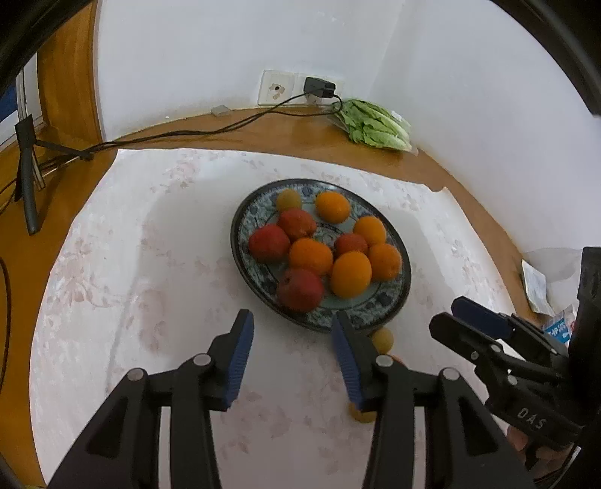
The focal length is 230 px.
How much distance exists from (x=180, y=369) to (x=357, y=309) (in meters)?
0.150

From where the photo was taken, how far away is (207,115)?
0.374 metres

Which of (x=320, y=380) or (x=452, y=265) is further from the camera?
(x=452, y=265)

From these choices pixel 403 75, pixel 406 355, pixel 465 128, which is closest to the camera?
pixel 406 355

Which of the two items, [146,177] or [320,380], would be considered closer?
[320,380]

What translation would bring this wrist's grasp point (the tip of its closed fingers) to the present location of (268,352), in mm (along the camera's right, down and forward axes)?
(-16, 33, 24)

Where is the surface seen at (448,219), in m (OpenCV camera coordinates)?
(0.269, -0.065, 0.327)

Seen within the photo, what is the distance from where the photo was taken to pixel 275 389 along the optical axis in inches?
5.49

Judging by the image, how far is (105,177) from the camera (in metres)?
0.217

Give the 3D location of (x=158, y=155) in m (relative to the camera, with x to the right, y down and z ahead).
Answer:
(-0.182, -0.139, 0.256)

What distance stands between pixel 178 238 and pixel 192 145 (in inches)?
7.33

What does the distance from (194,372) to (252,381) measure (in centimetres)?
8.4

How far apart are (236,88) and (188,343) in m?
0.464

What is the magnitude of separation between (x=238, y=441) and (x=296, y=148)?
1.250ft

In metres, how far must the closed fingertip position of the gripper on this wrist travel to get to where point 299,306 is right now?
0.021

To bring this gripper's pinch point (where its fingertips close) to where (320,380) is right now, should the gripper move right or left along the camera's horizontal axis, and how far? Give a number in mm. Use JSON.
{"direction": "right", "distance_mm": 21}

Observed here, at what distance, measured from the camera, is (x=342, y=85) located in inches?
20.20

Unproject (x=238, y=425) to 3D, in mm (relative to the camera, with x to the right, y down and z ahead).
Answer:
(-34, 109, 118)

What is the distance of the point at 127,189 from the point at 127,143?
14.3cm

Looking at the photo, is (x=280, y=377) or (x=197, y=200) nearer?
(x=280, y=377)

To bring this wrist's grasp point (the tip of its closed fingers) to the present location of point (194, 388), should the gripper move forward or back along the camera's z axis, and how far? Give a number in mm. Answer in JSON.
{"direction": "back", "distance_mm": 70}

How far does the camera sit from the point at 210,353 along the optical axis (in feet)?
0.266

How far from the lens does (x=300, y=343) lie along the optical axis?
6.43 inches

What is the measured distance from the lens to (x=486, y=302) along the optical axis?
23.7 cm

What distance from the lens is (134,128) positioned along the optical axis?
0.965 feet

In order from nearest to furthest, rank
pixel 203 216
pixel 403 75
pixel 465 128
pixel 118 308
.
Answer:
1. pixel 118 308
2. pixel 203 216
3. pixel 465 128
4. pixel 403 75

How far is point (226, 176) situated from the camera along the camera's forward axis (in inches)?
10.05
